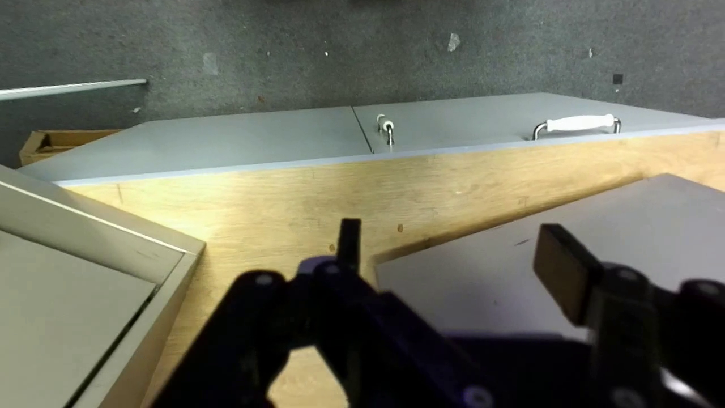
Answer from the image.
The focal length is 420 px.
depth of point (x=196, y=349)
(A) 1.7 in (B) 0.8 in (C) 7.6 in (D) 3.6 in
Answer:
D
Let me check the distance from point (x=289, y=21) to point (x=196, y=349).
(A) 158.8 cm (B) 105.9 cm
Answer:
A
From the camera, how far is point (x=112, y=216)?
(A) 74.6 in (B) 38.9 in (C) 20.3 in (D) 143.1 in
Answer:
C
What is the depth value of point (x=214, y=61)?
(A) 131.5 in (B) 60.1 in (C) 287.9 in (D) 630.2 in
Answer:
B
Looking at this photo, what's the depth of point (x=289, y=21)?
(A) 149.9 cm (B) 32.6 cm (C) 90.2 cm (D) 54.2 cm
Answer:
A
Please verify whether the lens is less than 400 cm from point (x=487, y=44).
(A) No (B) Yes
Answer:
B
